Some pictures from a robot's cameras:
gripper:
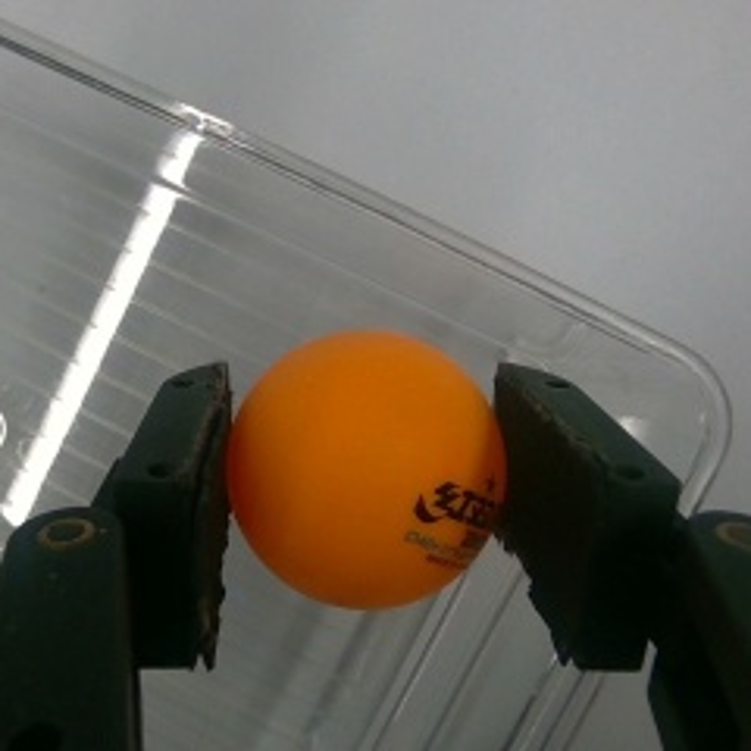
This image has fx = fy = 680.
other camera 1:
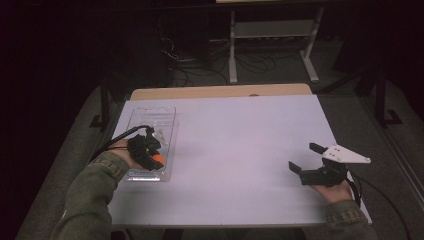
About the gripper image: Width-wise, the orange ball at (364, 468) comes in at 0.035 metres.
